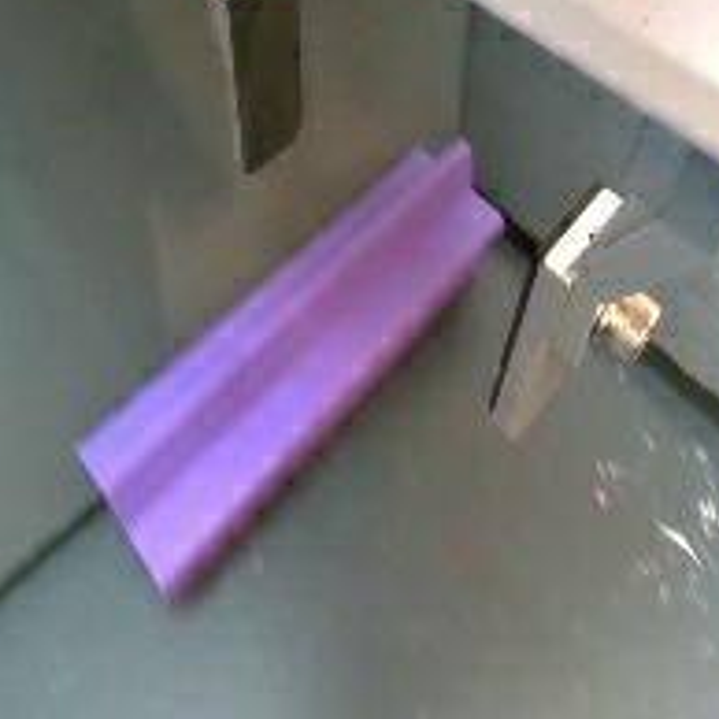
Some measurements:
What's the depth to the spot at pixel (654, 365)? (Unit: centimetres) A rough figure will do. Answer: Maybe 22cm.
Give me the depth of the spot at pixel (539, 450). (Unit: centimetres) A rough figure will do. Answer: Its depth is about 20cm.
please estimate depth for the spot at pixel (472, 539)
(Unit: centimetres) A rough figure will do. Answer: It's roughly 19cm from the lens.
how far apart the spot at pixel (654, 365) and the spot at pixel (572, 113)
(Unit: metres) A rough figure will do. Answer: That's roughly 0.08m.
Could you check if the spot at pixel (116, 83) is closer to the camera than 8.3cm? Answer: No.
